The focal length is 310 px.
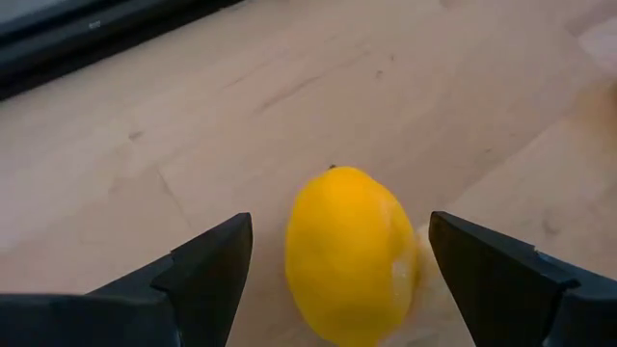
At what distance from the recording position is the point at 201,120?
0.489 ft

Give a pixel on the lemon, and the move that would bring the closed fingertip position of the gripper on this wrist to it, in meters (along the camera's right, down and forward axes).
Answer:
(352, 253), offset (0.003, 0.006, -0.009)

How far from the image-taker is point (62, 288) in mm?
123

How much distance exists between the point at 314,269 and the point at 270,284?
0.037 metres

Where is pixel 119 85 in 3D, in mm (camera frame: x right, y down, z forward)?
(-92, -44, 148)

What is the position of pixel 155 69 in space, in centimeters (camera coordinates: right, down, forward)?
(-7.7, -5.3, 15.3)

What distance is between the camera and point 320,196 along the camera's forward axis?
110mm

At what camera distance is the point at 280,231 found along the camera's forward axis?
5.52 inches

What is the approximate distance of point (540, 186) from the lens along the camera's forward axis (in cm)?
16.4

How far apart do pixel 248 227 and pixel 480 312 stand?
0.229ft

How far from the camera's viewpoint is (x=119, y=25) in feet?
0.469

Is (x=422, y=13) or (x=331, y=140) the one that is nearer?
(x=331, y=140)

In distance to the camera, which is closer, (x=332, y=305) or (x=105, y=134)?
(x=332, y=305)

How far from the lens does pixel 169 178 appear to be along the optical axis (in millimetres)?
140

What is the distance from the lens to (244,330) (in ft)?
0.419

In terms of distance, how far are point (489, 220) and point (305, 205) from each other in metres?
0.101

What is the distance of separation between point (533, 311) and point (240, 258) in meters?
0.073

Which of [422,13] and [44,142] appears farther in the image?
[422,13]
